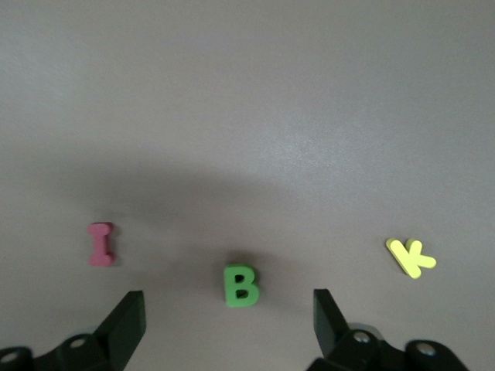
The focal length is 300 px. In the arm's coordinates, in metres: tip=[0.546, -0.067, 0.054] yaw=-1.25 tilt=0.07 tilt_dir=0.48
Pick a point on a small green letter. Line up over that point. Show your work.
Small green letter: pixel (241, 289)
Spot straight below the gripper: (234, 263)
Gap right in the picture ≈ 0.005 m
Gap up in the picture ≈ -0.020 m
Picture right, in the arm's axes = (cos(yaw), sin(yaw)) = (cos(-1.25), sin(-1.25)) = (0.315, -0.949)
Picture up, in the arm's axes = (-sin(yaw), cos(yaw)) = (0.949, 0.315)
Move = gap right × picture right + gap up × picture up = 0.005 × (0.315, -0.949) + (-0.020) × (0.949, 0.315) = (-0.017, -0.011) m
Target = tip + move = (0.546, -0.067) + (-0.017, -0.011) = (0.529, -0.078) m
Distance to move = √((-0.017)² + (-0.011)²) = 0.02025 m
Already lined up (within 0.02 m)? 0.02025 ≥ 0.02, so no
